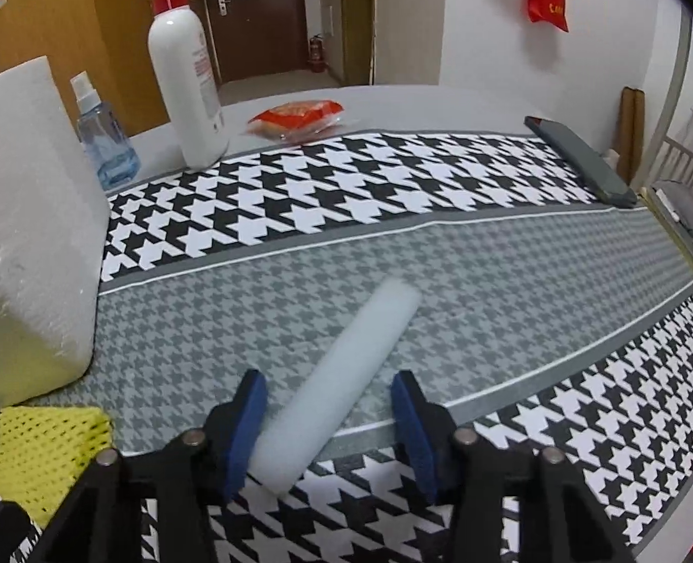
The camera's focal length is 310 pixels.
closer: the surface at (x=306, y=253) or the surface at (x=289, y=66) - the surface at (x=306, y=253)
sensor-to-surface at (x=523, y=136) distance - 0.286 meters
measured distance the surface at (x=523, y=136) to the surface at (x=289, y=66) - 3.576 meters
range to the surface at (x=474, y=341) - 0.139 meters
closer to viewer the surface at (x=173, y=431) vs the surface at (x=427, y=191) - the surface at (x=173, y=431)
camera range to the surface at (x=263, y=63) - 2.780 meters
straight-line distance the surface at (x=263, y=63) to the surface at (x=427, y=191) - 3.654 meters
